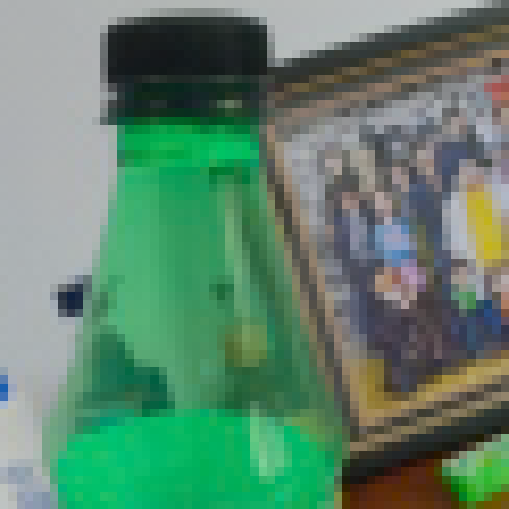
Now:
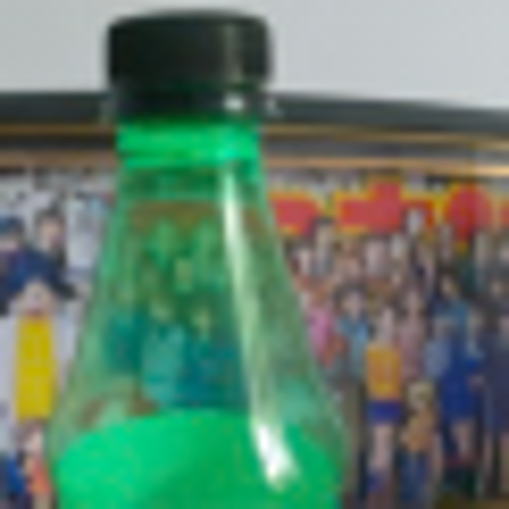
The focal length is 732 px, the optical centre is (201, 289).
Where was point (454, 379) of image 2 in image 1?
out of view
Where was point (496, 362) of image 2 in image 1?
out of view
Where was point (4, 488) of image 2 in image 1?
[485, 328]
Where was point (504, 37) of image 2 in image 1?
out of view
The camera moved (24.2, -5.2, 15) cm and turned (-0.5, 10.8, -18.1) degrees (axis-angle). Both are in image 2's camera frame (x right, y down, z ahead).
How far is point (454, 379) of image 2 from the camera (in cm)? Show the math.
In image 1: out of view, so can't triangulate
Depth by eye: about 51.0 cm
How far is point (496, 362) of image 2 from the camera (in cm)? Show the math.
In image 1: out of view, so can't triangulate
Depth by eye: about 51.4 cm
